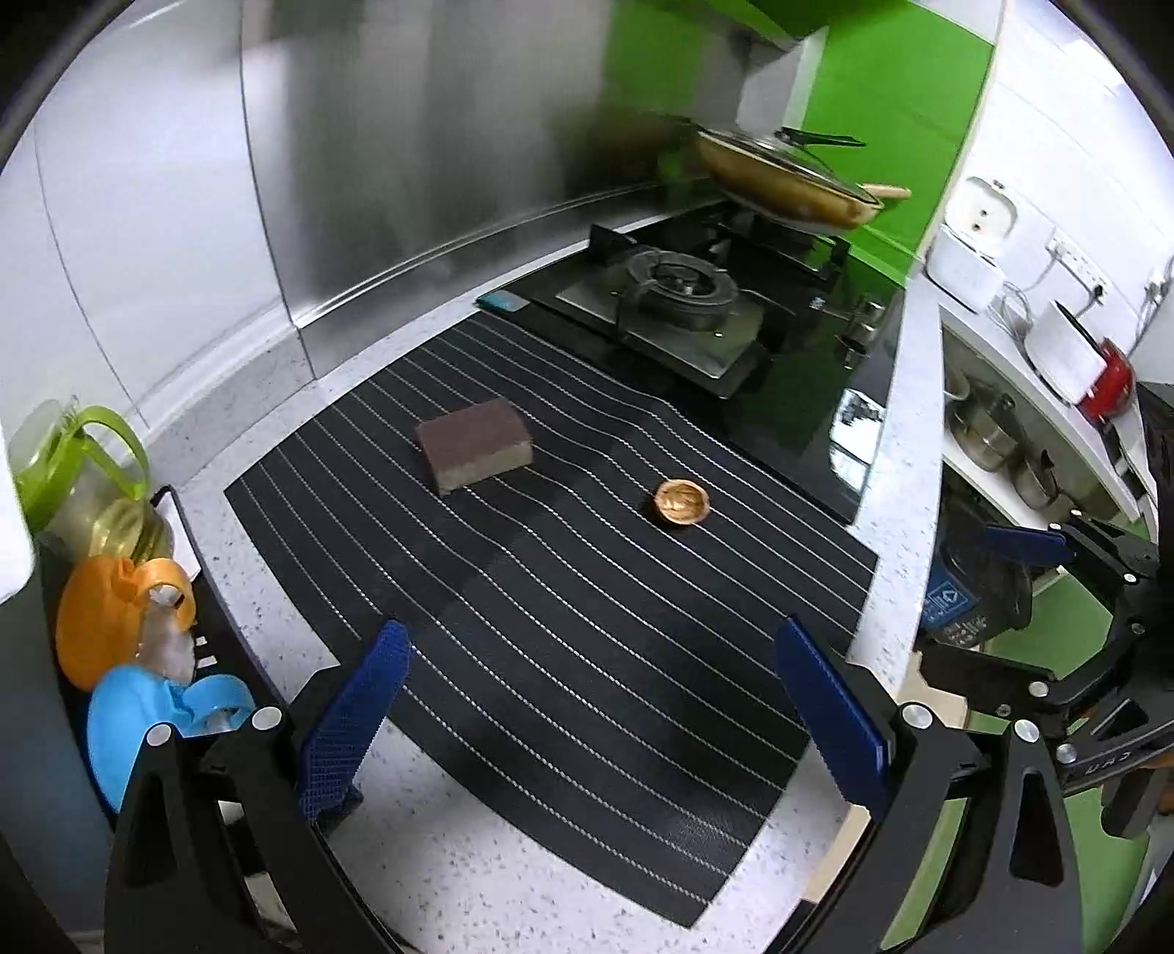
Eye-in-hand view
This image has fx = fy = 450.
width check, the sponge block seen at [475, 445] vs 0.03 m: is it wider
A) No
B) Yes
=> B) Yes
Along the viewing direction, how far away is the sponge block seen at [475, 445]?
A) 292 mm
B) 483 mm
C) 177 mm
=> A) 292 mm
